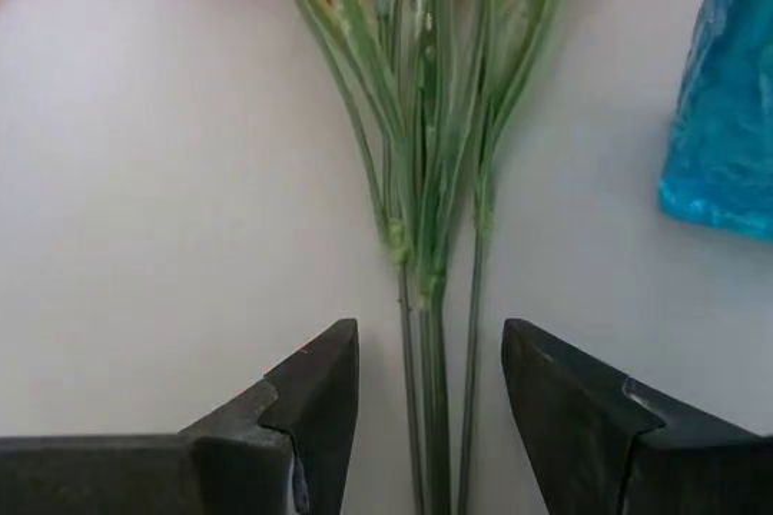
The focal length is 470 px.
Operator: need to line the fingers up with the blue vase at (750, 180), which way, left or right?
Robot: right
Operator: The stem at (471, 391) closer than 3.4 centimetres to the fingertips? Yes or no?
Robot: yes
